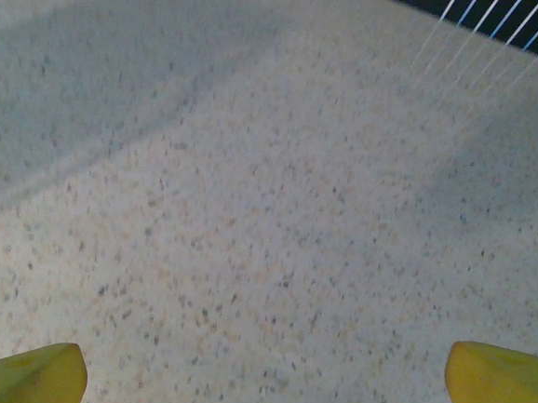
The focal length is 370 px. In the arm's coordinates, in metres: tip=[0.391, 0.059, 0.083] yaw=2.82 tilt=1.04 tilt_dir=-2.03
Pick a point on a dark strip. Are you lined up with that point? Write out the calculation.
Dark strip: pixel (504, 22)
Going straight down, the gripper lands at: (225, 398)
Offset right in the image ≈ 0.267 m
Offset up in the image ≈ 0.350 m
Image right, in the arm's axes = (cos(yaw), sin(yaw)) = (cos(2.82), sin(2.82)) = (-0.949, 0.316)
Image up, in the arm's axes = (-sin(yaw), cos(yaw)) = (-0.316, -0.949)
Move = offset right · image right + offset up · image up = 0.267 · (-0.949, 0.316) + 0.350 · (-0.316, -0.949) = (-0.364, -0.248) m
Goal = tip + move = (0.391, 0.059) + (-0.364, -0.248) = (0.027, -0.189) m
Distance to move = √((-0.364)² + (-0.248)²) = 0.440 m
Lined up (within 0.02 m)? 0.440 ≥ 0.02, so no
